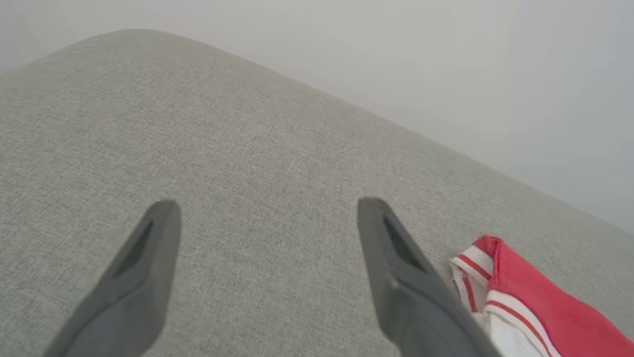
Looking at the spot at pixel (367, 12) and the spot at pixel (198, 157), what sits nearer the lens is the spot at pixel (198, 157).
Relative to the camera, the spot at pixel (480, 239) sits at a depth of 31 cm.
The distance from the camera to the spot at pixel (177, 88) is 36 cm.
Of the spot at pixel (179, 66) and the spot at pixel (605, 18), the one in front from the camera's view is the spot at pixel (179, 66).
The estimated depth of the spot at pixel (375, 38) from the camera is 61 cm.
